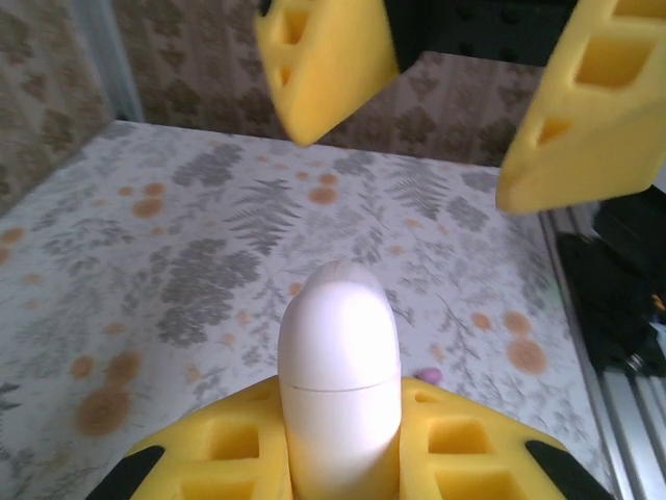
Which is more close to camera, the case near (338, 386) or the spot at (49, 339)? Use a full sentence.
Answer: Of the case near (338, 386) and the spot at (49, 339), the one in front from the camera's view is the case near (338, 386).
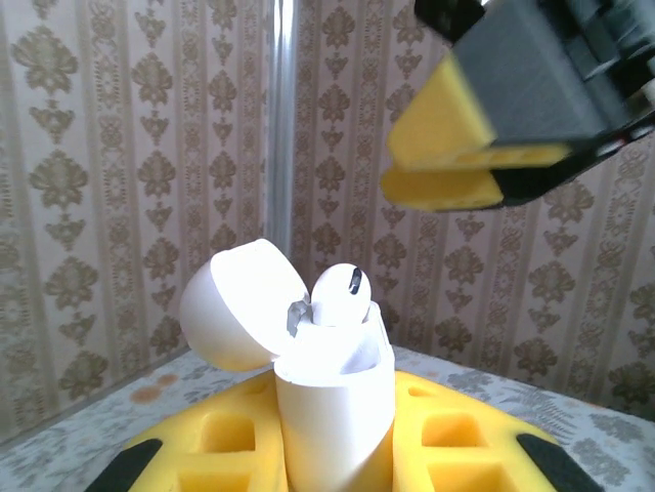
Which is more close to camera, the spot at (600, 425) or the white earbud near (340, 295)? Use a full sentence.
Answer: Of the spot at (600, 425) and the white earbud near (340, 295), the one in front from the camera's view is the white earbud near (340, 295).
